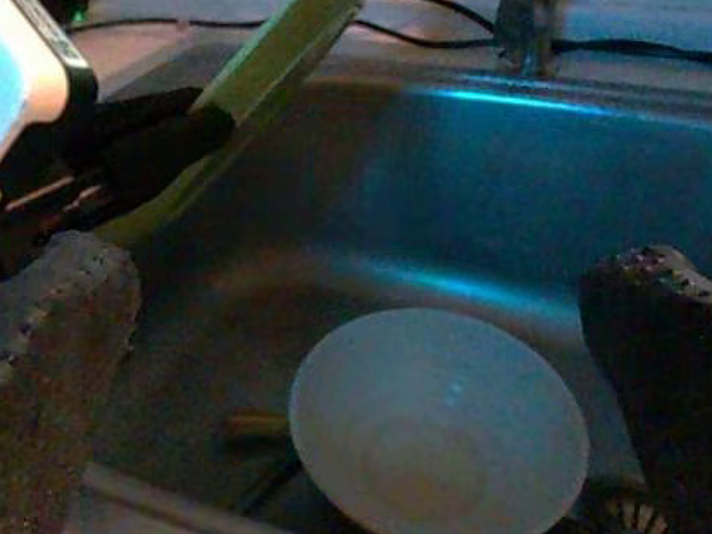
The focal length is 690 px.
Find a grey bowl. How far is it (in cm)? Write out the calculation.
Pixel: (438, 431)
Edges: (292, 383), (583, 480)
Size in pixels = sqrt((583 - 292)**2 + (480 - 383)**2) = 307 px
Actual size ~ 16.7 cm
Depth = focal length * actual size / size in pixels = 690 * 16.7 / 307 = 37.5 cm
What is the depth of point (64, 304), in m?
0.081
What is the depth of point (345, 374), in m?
0.426
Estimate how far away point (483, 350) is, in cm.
43.7
